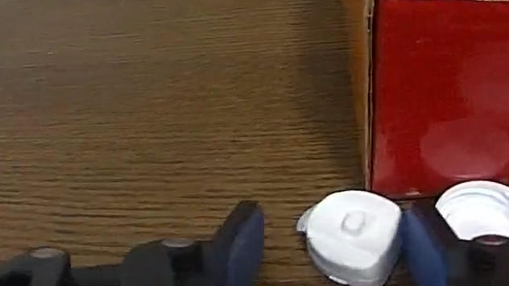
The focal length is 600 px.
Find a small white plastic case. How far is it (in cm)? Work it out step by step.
Location: (352, 228)
Edges: (347, 285), (349, 190)
Span in pixels = √((349 - 347)² + (285 - 190)²) = 95 px
Real span ≈ 2.6 cm
Distance from the camera = focal length · real span / span in pixels = 600 · 2.6 / 95 = 16.4 cm
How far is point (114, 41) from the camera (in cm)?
25.7
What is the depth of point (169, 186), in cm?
18.9
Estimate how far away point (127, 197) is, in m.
0.185
